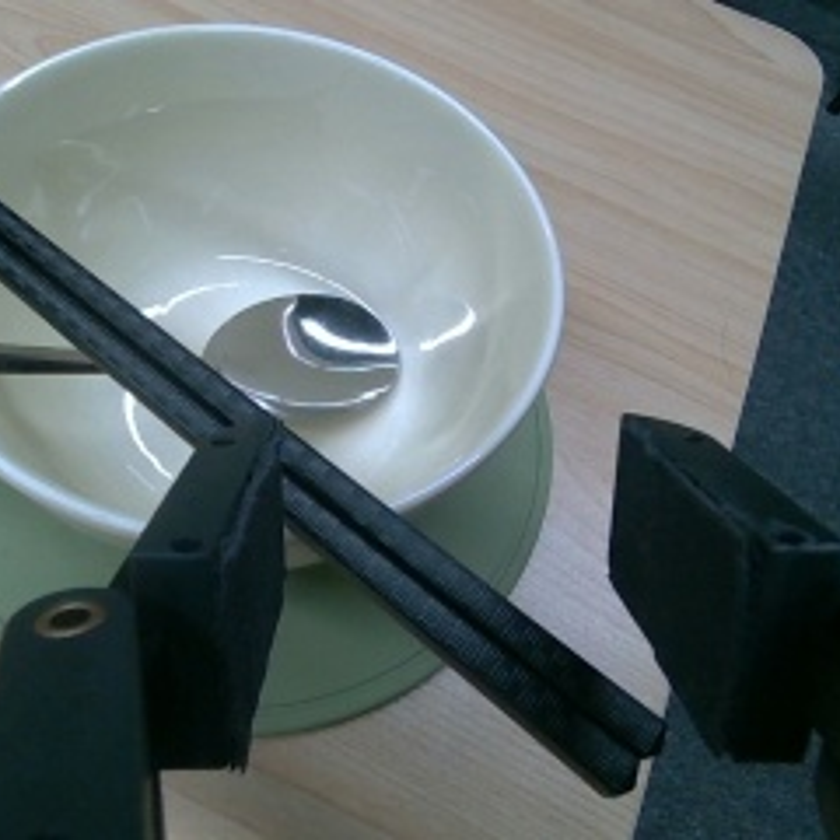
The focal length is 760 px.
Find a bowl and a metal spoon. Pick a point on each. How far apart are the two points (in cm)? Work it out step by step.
Bowl: pixel (246, 166), depth ≈ 18.7 cm
Metal spoon: pixel (306, 351), depth ≈ 17.6 cm
Difference across the image ≈ 5.0 cm
Depth difference = 18.7 - 17.6 = 1.1 cm
Total distance = √(difference across the image² + depth difference²) = √(5.0² + 1.1²) = 5.1 cm
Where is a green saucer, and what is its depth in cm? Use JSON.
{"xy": [351, 659], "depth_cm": 17.3}
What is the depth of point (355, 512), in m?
0.093
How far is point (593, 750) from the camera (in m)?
0.082
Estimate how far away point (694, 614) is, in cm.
7.9
